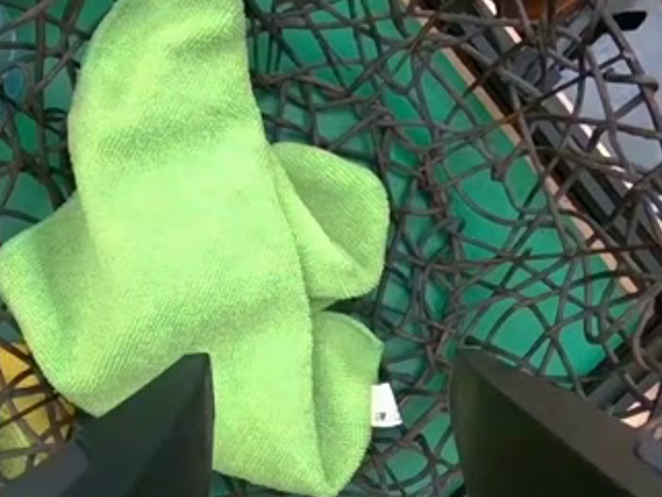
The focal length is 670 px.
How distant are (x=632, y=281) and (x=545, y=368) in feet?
0.22

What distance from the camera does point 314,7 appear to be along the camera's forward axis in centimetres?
33.8

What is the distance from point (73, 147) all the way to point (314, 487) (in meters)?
0.18

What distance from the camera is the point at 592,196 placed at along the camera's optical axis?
378 mm

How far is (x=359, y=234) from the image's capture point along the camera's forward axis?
11.99 inches

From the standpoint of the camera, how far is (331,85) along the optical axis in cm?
34.0

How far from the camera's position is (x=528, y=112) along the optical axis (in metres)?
0.34

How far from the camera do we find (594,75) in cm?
28.9

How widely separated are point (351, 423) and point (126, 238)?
0.436 feet

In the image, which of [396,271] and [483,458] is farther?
[396,271]

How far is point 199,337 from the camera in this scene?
0.26 m

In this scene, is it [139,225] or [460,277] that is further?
[460,277]

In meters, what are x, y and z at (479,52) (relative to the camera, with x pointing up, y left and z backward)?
(0.093, -0.069, -0.331)

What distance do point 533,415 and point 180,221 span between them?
0.20 meters

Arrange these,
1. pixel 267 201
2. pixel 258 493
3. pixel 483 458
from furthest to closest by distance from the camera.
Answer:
pixel 258 493
pixel 267 201
pixel 483 458

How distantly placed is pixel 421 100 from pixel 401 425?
16.4cm

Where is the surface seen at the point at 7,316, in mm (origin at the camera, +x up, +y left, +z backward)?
(-31, 151, -298)

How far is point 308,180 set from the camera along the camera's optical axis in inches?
11.84

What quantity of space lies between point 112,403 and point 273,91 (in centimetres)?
17.1

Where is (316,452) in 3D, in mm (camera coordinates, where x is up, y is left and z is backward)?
(-86, 6, -280)

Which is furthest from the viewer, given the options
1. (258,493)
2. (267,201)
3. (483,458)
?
(258,493)

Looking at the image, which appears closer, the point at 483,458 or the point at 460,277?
the point at 483,458

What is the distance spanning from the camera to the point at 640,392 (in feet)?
1.19
